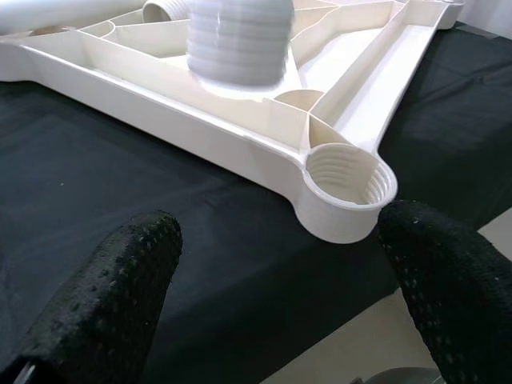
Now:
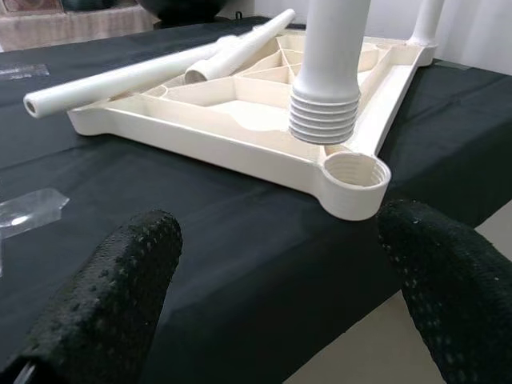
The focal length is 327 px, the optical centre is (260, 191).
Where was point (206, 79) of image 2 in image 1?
[169, 18]
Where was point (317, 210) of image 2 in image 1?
[290, 221]
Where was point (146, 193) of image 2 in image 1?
[60, 175]
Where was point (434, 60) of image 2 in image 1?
[456, 23]
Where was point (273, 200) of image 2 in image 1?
[232, 201]
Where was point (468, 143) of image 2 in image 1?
[491, 137]
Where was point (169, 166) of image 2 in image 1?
[102, 136]
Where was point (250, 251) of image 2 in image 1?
[188, 282]
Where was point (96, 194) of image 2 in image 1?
out of view
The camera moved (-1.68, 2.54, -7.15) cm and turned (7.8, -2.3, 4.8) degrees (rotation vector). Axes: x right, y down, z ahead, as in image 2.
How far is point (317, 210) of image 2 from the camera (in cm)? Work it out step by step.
Same point in image 1: (290, 221)
Lens distortion: small
With the camera's turn undone = (290, 221) rotated by (-7.8, 2.3, -4.8) degrees = (308, 264)
Shift in y = 264 - 210 = 54 px
Pixels from centre = 264 - 191 = 73 px
Depth = (focal length * move down - pixels from centre * move ahead) / shift = (327 * 2.54 - 73 * (-7.15)) / 54 = (830.58 - (-521.95)) / 54 = 1352.53 / 54 = 25.0 cm
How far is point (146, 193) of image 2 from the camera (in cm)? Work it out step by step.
Same point in image 1: (60, 175)
Lens distortion: small
With the camera's turn undone = (60, 175) rotated by (-7.8, 2.3, -4.8) degrees = (78, 235)
Shift in x = 78 - 146 = -68 px
Pixels from centre = 78 - 260 = -182 px
Depth = (focal length * move right - pixels from centre * move ahead) / shift = (327 * (-1.68) - (-182) * (-7.15)) / (-68) = (-549.36 - 1301.3) / (-68) = -1850.66 / (-68) = 27.2 cm
